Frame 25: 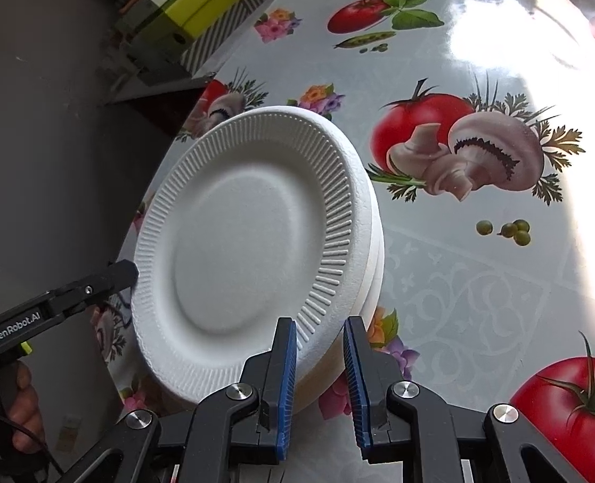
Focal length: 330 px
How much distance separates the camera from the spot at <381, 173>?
Around 173 millimeters.
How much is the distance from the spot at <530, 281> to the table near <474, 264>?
Around 27 millimeters.
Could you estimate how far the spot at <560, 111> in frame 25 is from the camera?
Around 124 millimeters.
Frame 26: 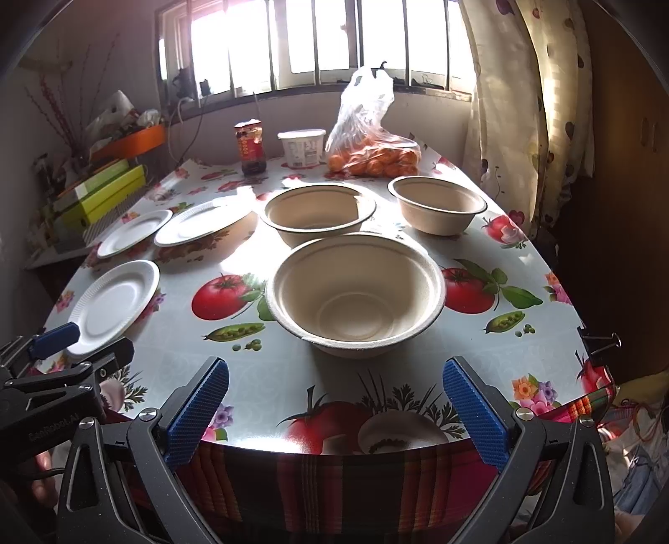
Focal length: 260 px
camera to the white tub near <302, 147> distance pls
Around 544 millimeters.
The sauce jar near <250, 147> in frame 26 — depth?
Around 535 millimeters.
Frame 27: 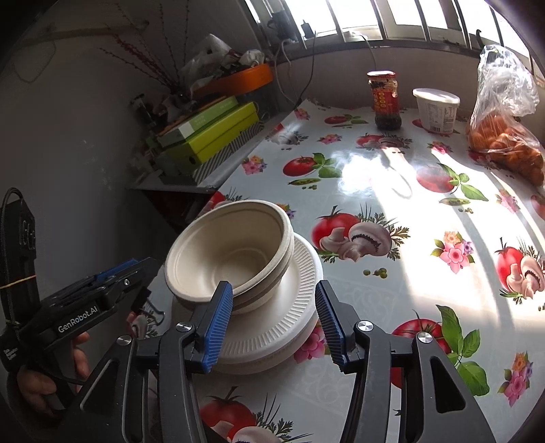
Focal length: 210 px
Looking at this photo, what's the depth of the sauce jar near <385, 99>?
Around 333 millimeters.
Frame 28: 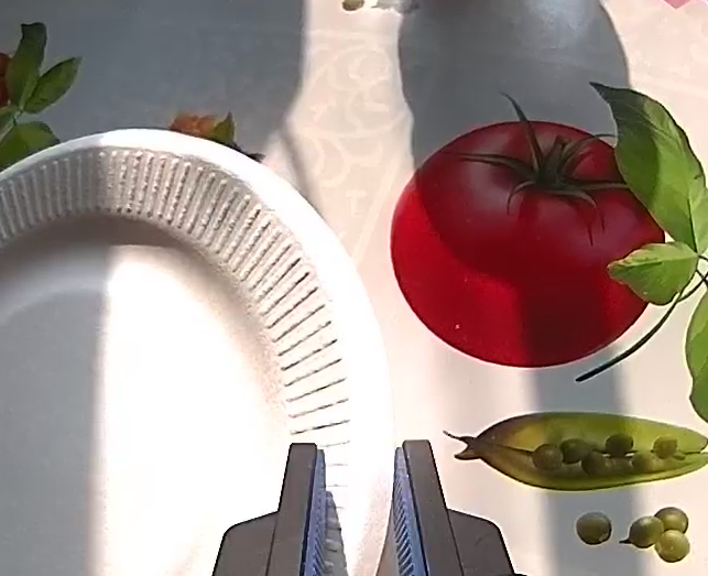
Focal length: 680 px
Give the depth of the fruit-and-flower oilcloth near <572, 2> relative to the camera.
Around 189 millimeters.
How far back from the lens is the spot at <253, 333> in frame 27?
Around 173 millimeters.
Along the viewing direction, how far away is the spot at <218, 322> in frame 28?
Around 157 millimeters.
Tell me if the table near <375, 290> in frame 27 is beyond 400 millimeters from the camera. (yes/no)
No.
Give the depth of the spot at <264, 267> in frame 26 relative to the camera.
Around 281 millimeters.
